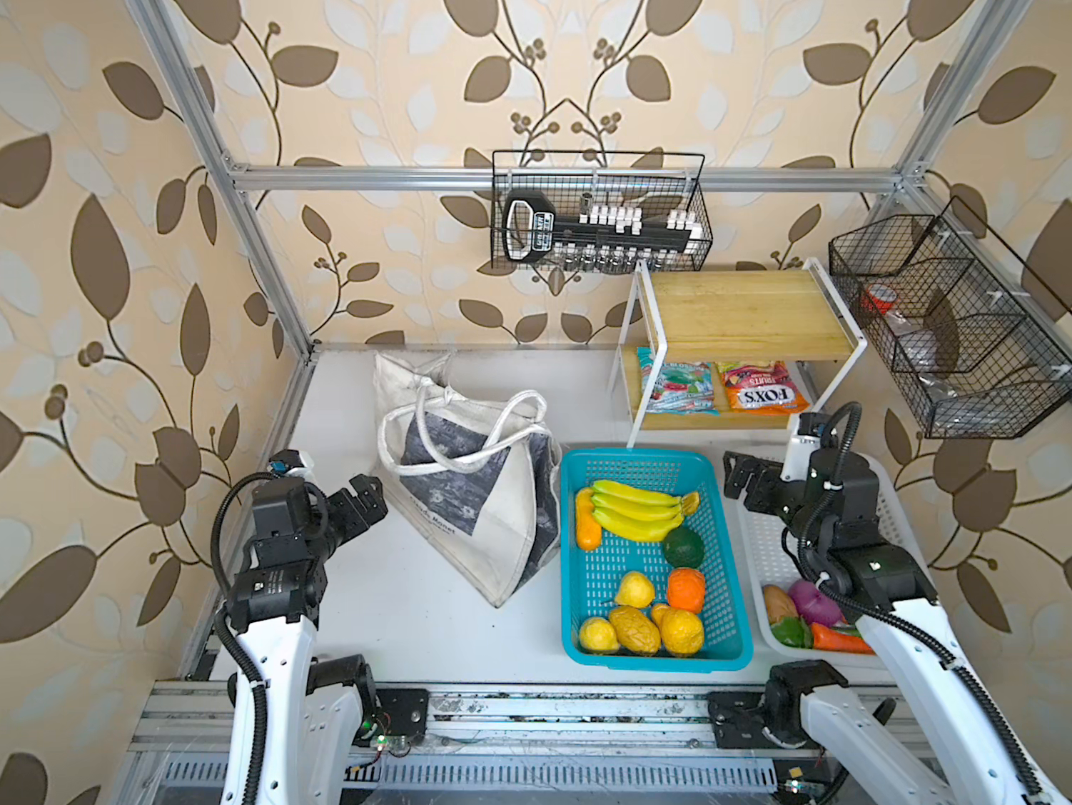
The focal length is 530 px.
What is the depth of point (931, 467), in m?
0.897
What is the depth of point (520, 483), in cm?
82.3
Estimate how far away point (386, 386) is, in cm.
82.6
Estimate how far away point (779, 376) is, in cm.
93.0
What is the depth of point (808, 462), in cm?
57.8
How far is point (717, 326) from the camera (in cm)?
79.8
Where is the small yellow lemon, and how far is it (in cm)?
(597, 634), 78.1 cm
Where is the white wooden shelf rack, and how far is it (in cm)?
(694, 314), 81.8 cm
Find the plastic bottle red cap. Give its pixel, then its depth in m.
(914, 345), 0.726 m
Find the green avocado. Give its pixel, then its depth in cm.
(683, 547), 85.4 cm
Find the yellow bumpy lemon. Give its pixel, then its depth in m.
(633, 627), 0.791 m
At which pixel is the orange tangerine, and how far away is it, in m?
(686, 588), 0.818 m
